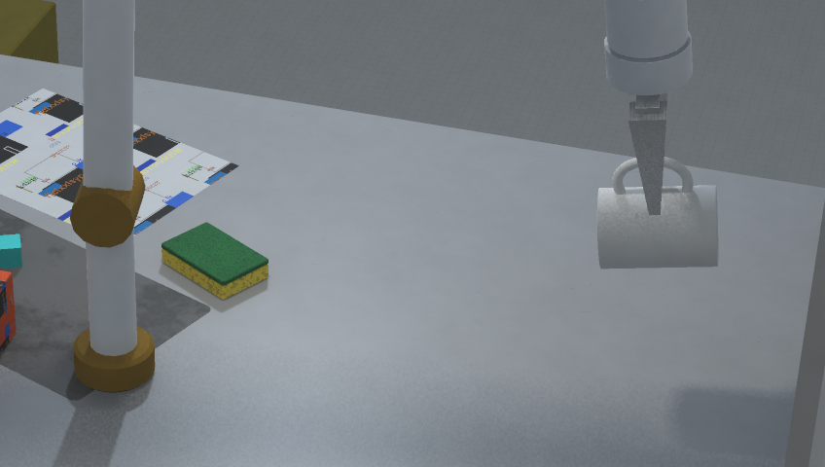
**Question:** What's the distance from my viewpoint to the point at <659, 167> (m)?
**Answer:** The point at <659, 167> sits 2.11 m from the camera.

**Question:** Going by depth from the camera, is the point at <804, 431> the nearer one relative to the sponge at pixel <215, 260>? (Y/N)
**Answer:** Y

**Question:** What's the depth of the mug at pixel <663, 233> in this frame (m)?
**Answer:** The mug at pixel <663, 233> appears at a camera distance of 2.18 m.

**Question:** how much further is the point at <73, 181> than the point at <464, 429> from the cam
[m]
**Answer:** The front-to-back separation from the point at <464, 429> back to the point at <73, 181> is 0.36 m.

**Question:** What's the camera's distance to the point at <289, 262> (m)?
**Answer:** From the lens, the point at <289, 262> is about 2.53 m away.

